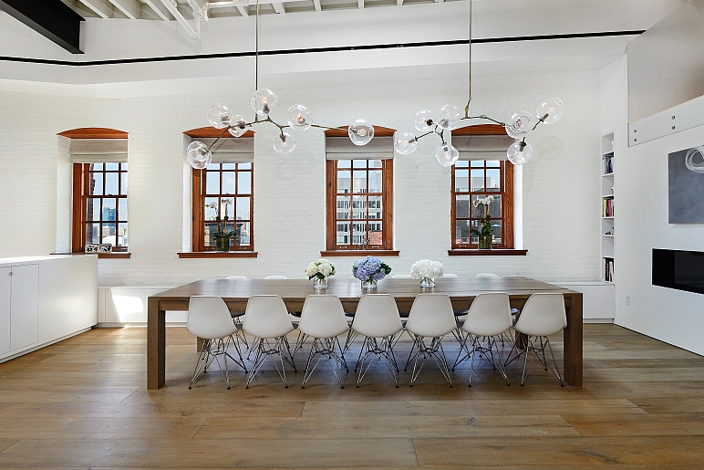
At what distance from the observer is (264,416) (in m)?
3.37

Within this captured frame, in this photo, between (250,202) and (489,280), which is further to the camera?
(250,202)

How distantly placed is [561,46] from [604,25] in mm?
519

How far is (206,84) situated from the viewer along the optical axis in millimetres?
6382

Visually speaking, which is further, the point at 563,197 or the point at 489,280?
the point at 563,197

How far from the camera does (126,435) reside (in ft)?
10.0

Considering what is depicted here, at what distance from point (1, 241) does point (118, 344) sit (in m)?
2.77

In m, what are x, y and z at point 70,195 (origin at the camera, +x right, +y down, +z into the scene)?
(-4.21, -0.59, 7.04)

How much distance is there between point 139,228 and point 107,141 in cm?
139

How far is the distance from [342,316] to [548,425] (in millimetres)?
1691

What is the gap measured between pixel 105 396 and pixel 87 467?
4.15 feet

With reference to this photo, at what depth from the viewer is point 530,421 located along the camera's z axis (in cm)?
327

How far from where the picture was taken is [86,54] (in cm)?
609

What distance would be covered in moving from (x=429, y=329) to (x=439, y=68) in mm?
3613

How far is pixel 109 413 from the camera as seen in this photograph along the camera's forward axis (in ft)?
11.3

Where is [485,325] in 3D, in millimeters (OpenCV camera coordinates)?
(1134, 764, 4045)

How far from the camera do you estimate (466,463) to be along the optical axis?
268 cm

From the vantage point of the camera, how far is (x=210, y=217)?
7.23 m

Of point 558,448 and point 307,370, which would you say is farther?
point 307,370

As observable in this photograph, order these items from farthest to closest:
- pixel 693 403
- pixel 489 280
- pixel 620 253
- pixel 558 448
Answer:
pixel 620 253, pixel 489 280, pixel 693 403, pixel 558 448

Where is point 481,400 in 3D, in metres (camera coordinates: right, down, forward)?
(0.99, 1.27, 3.69)

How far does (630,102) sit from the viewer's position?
5888 millimetres

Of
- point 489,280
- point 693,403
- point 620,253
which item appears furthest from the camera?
point 620,253
